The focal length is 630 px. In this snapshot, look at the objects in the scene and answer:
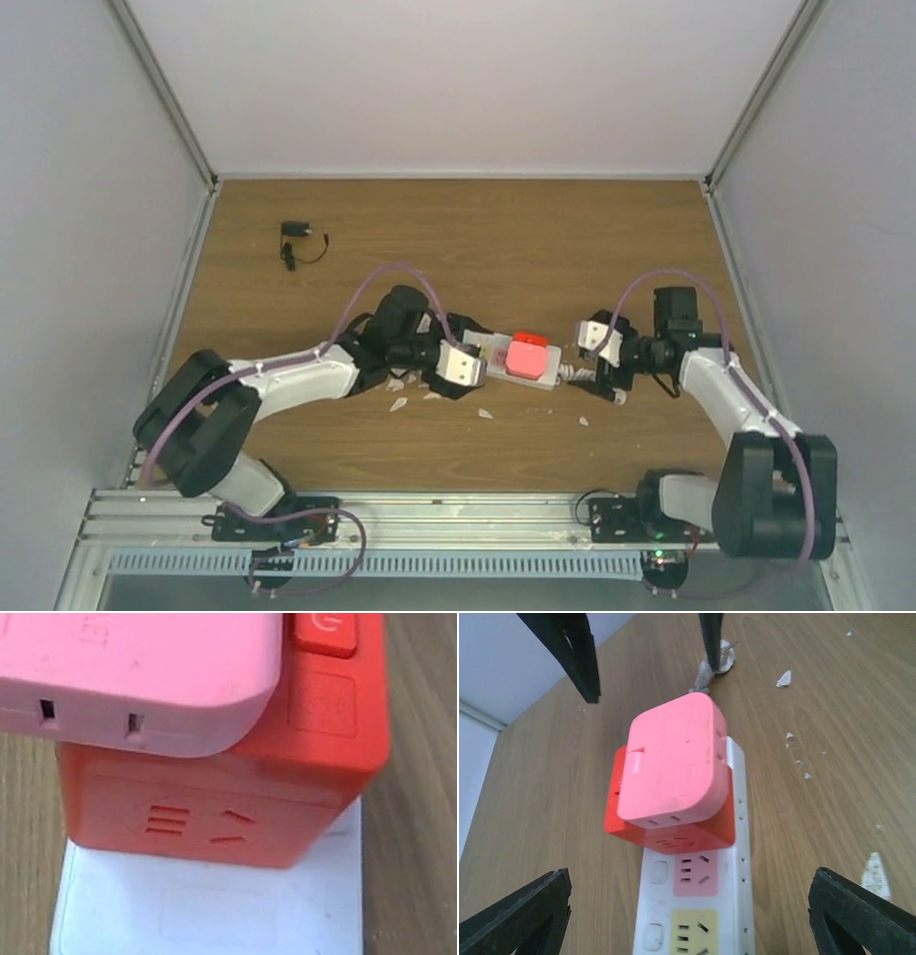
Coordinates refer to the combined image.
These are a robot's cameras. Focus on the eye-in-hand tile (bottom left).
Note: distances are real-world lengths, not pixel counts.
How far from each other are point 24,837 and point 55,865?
0.041 ft

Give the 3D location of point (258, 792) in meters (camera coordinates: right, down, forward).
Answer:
(0.006, 0.002, 0.119)

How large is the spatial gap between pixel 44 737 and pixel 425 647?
0.624 feet

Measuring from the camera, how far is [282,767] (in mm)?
110

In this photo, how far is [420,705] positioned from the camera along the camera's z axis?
0.777 ft

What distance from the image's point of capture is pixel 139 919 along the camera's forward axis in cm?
15.0

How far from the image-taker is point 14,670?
8.7cm

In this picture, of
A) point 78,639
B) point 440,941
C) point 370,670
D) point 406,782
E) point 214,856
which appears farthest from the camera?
point 406,782

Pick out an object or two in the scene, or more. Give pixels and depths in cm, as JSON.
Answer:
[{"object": "socket", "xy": [205, 926], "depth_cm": 15.3}]

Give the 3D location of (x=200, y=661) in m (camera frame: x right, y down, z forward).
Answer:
(-0.004, -0.018, 0.093)

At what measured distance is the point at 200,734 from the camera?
0.095 m

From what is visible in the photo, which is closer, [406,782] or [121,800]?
[121,800]

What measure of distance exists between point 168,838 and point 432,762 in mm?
123

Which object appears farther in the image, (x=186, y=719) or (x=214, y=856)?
(x=214, y=856)

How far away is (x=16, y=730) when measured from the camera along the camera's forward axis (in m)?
0.098

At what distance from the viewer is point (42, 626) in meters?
0.090

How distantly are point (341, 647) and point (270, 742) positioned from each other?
0.024 meters

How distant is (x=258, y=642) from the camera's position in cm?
9.7
